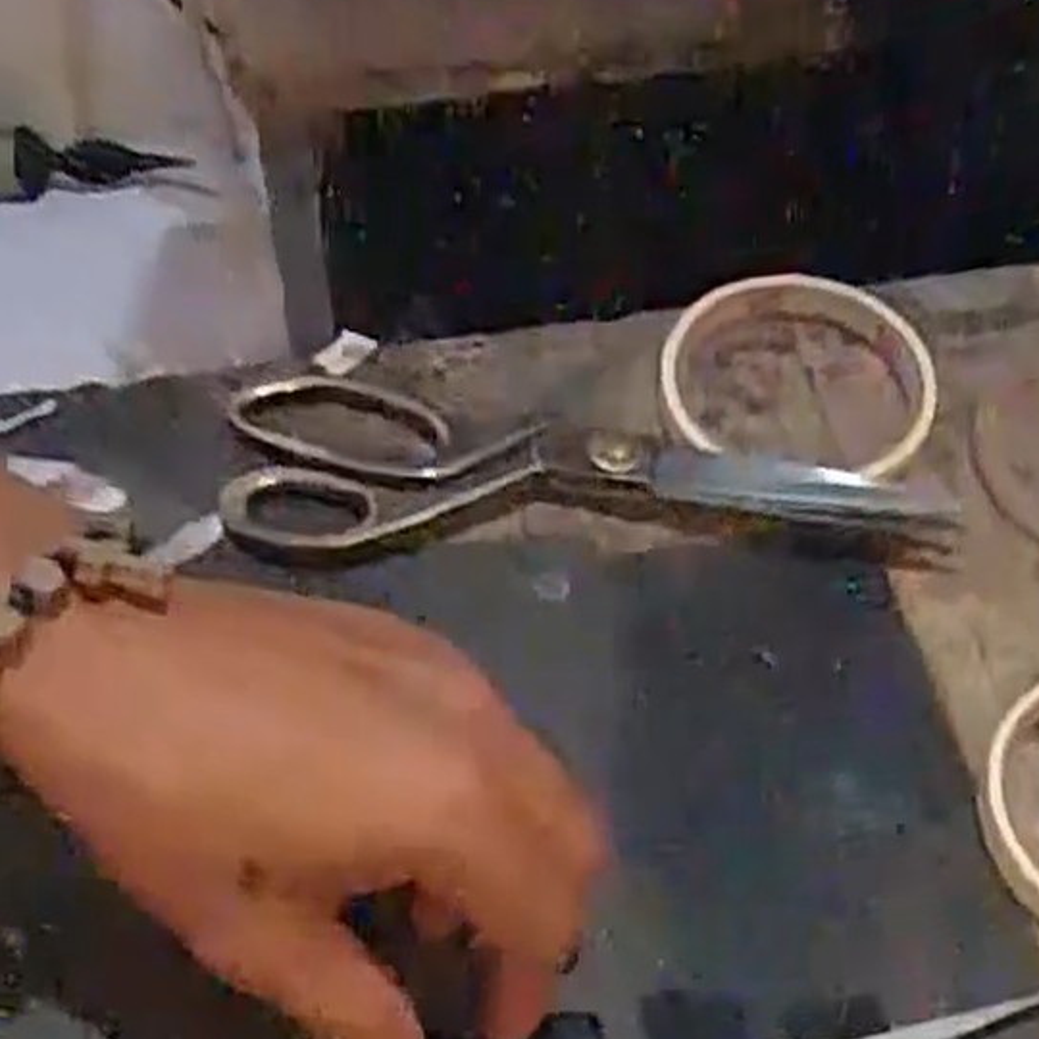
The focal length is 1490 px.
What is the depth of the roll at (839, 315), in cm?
49.4
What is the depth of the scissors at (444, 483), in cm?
46.0
